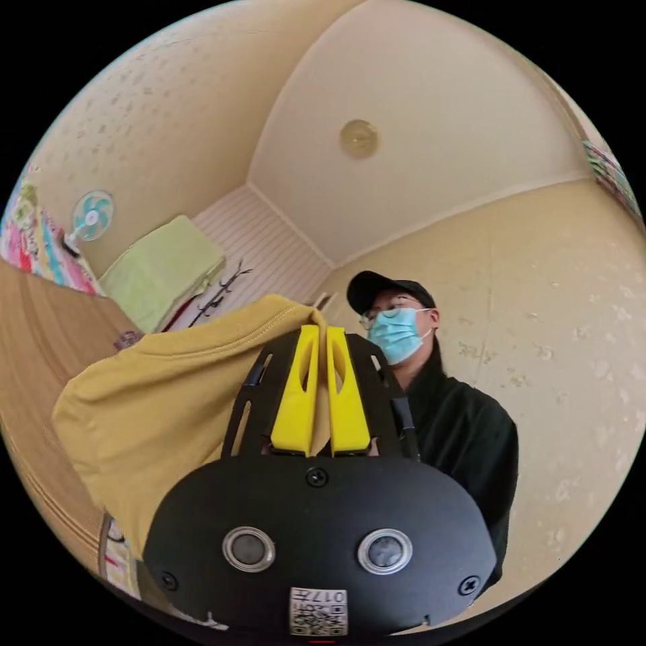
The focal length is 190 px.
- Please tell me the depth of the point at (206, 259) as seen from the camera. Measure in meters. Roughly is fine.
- about 2.25 meters
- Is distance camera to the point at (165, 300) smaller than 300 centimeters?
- yes
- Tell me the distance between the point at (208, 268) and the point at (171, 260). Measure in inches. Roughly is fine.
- about 21 inches
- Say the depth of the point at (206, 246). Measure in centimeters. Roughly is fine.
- about 223 centimeters
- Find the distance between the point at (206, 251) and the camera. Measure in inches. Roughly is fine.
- about 88 inches
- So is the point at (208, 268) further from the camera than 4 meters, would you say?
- no
